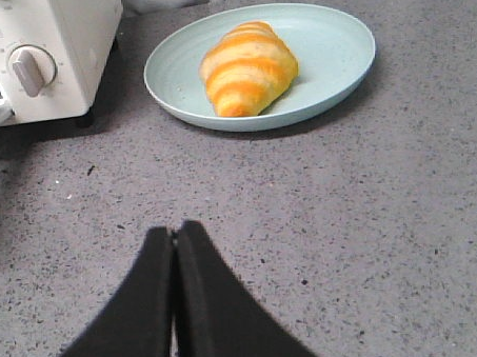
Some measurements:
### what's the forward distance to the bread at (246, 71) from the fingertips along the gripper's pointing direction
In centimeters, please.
29.9

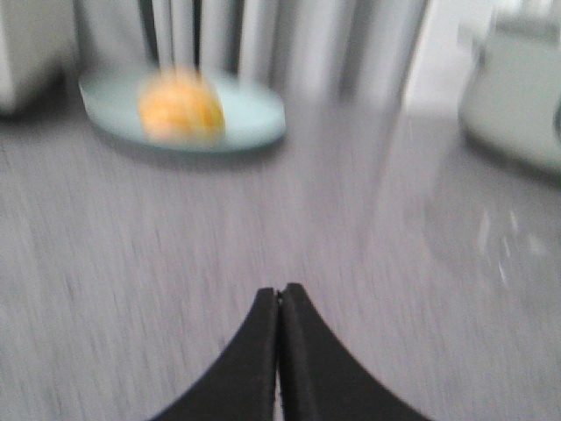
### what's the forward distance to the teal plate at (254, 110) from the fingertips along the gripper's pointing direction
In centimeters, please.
42.1

